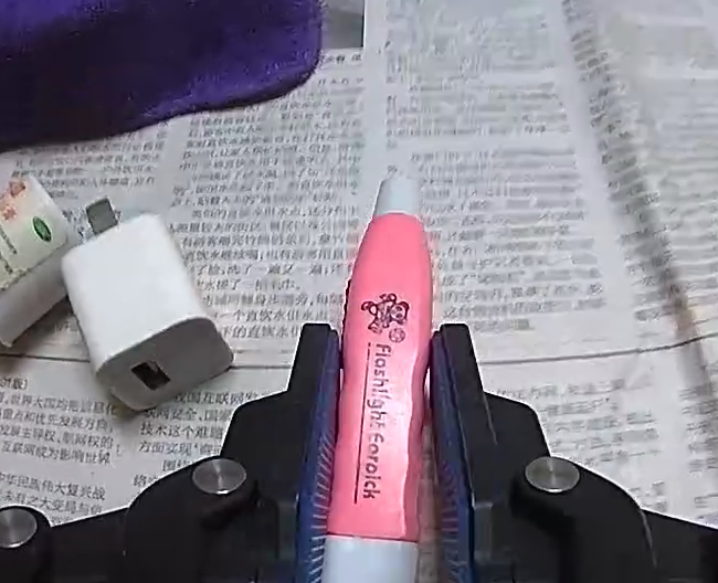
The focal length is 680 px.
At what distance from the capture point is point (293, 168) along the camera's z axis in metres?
0.172

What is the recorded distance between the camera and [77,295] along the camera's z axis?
130 millimetres

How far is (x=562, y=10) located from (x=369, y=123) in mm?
74

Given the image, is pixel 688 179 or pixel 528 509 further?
pixel 688 179

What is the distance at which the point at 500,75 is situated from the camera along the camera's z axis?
0.180m

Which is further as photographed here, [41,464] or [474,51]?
[474,51]

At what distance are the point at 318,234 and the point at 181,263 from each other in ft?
0.130

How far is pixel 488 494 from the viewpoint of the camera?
3.09 inches

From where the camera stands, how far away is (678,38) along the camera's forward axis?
18.0 cm

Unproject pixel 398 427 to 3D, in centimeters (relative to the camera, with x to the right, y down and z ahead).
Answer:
(0.6, 2.3, 11.1)

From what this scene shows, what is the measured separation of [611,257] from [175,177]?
112 mm

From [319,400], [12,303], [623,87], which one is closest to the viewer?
[319,400]

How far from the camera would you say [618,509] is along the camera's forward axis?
0.235 ft

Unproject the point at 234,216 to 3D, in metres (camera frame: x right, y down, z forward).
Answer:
(-0.031, -0.018, 0.167)

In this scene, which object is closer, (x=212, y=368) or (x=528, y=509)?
(x=528, y=509)

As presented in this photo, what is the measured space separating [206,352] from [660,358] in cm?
9.5

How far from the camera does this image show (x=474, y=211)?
16.0 cm

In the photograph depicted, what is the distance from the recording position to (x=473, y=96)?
0.177 metres

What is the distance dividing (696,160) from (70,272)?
152mm

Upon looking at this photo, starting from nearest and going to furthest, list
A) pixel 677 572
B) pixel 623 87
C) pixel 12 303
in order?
1. pixel 677 572
2. pixel 12 303
3. pixel 623 87

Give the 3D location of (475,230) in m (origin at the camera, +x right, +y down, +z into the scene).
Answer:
(0.027, -0.014, 0.158)

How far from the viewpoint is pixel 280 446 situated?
0.286ft

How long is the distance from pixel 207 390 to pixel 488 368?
61 millimetres
